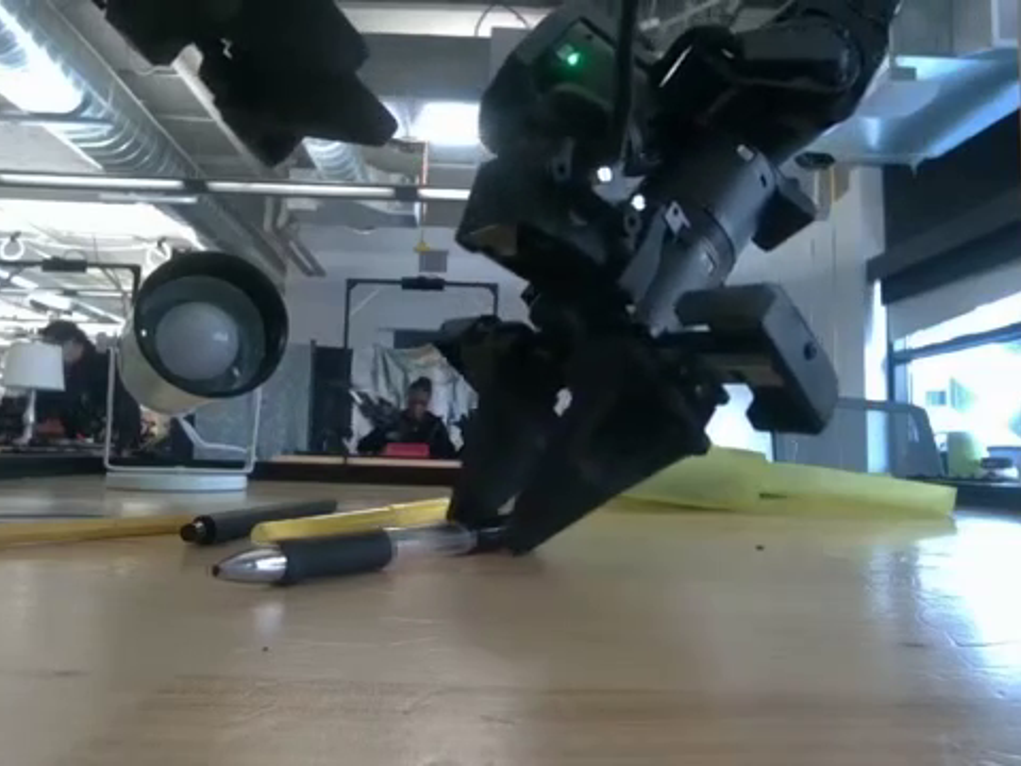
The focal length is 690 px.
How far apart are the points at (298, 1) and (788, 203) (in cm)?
22.6
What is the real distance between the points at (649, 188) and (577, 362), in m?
0.100
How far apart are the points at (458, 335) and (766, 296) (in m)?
0.153
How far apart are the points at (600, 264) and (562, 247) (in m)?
0.016
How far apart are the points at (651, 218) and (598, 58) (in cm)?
8.0
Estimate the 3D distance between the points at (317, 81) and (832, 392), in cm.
21.0
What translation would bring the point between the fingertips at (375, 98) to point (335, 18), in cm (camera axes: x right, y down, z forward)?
-0.9, -1.5, -2.2
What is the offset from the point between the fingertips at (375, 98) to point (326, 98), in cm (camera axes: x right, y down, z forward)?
-2.2, -1.0, 2.6
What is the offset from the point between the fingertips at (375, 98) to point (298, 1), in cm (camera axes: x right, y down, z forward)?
-1.9, -2.0, -2.3
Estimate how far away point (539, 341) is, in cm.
30.0
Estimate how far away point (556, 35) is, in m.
0.294
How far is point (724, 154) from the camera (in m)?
0.301
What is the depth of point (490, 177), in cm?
26.3
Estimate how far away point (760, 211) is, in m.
0.310
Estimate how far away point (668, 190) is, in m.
0.293
